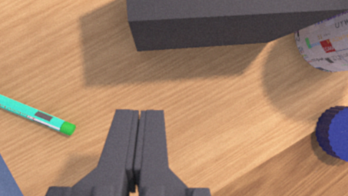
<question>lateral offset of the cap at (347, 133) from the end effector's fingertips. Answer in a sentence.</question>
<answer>Measured sideways from the fingers, the position of the cap at (347, 133) is 0.177m right.</answer>
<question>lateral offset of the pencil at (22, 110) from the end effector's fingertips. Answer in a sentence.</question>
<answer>Measured sideways from the fingers, the position of the pencil at (22, 110) is 0.106m left.</answer>
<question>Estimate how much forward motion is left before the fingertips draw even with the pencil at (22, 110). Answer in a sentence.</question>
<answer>The fingertips would draw even with the pencil at (22, 110) after a forward move of 0.049m.</answer>
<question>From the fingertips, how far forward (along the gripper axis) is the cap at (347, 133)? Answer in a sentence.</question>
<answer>Depth-wise, along the approach, the cap at (347, 133) lies in front of the fingers by 0.046m.</answer>
